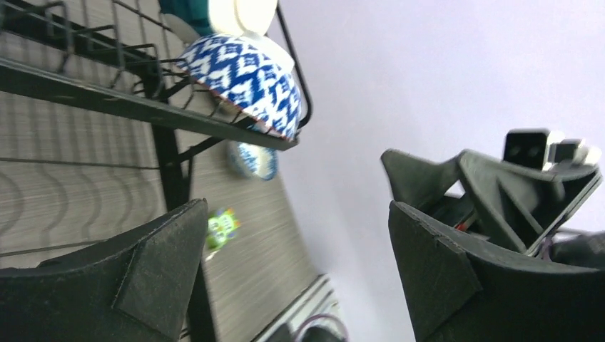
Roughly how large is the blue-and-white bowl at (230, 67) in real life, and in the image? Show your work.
True span ≈ 9.3 cm
Edges: (194, 42), (299, 115)
Apparent span = √((299 − 194)² + (115 − 42)²) = 128 px
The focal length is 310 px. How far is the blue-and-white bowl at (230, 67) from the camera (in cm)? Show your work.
Depth = focal length × true span ÷ apparent span = 310 × 9.3 ÷ 128 = 22.5 cm
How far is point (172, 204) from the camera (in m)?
0.41
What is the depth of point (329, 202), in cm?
73.9
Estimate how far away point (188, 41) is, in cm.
27.7
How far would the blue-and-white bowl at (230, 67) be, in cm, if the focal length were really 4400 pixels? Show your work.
Depth = focal length × true span ÷ apparent span = 4400 × 9.3 ÷ 128 = 319.7 cm
